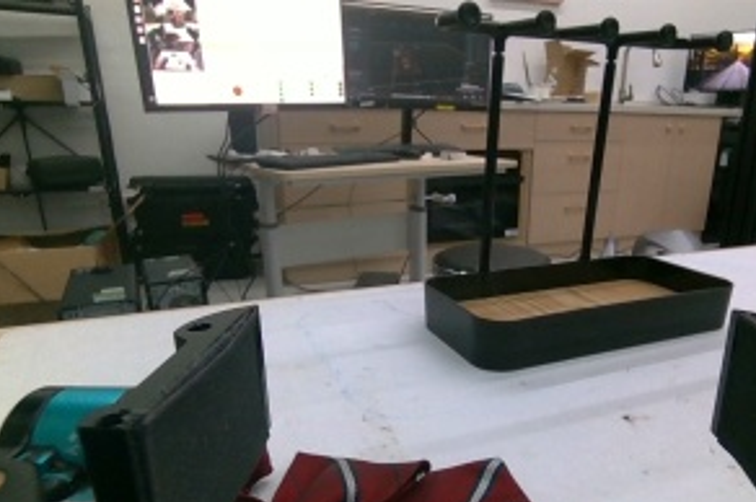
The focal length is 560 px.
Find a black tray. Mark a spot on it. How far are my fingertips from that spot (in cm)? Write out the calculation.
Where the fingertips would meet: at (483, 347), depth ≈ 11.4 cm
Black tray: at (570, 329), depth ≈ 32.6 cm
Ahead = object depth - fingertip depth = 32.6 - 11.4 = 21.2 cm
Right of the fingertips ≈ 6.9 cm
Down from the fingertips ≈ 0.4 cm
Straight-line distance = √(ahead² + right² + down²) = √(21.2² + 6.9² + 0.4²) = 22.3 cm
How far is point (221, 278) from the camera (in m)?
2.694
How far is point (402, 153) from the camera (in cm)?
177.8
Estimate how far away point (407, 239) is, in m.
2.155
